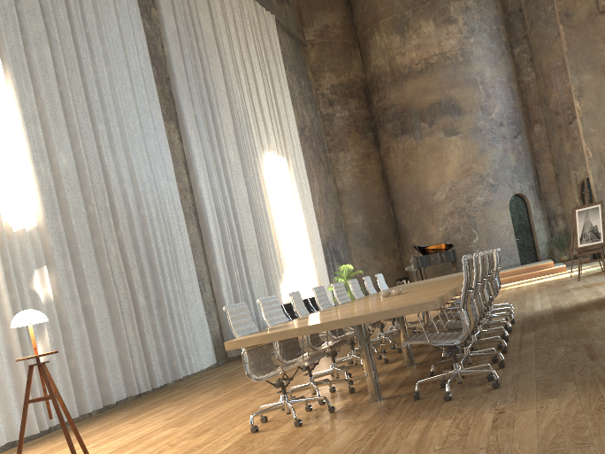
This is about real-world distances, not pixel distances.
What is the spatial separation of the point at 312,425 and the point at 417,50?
20.8 metres

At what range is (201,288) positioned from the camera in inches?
552

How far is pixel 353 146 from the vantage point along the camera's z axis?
26.3 meters

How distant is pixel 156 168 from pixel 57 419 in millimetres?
5135

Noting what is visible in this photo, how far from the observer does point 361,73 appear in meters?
27.3

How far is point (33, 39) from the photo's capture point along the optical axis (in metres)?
10.5

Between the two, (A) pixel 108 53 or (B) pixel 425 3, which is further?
(B) pixel 425 3

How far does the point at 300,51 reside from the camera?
2530 centimetres

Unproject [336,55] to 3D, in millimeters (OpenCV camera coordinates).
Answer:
(1167, -5703, 26637)

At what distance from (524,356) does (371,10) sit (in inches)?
820

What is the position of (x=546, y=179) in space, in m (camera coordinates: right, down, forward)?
(8.13, -1.60, 25.68)

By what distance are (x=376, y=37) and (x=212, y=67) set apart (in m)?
10.6

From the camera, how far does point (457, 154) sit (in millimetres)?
24613

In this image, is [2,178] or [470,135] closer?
[2,178]

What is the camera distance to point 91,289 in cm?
1042

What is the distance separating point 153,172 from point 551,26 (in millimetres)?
16420

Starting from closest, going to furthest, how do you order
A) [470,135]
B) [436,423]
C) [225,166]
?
[436,423] < [225,166] < [470,135]

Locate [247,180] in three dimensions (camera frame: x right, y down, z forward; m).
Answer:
(-1.19, -1.00, 17.16)

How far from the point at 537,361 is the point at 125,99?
8.41 metres

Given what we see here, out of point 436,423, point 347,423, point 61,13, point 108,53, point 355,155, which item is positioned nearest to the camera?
point 436,423

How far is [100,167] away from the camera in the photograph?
37.3ft

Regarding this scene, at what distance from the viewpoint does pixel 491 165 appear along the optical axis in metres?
24.5

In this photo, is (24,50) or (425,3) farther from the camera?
(425,3)
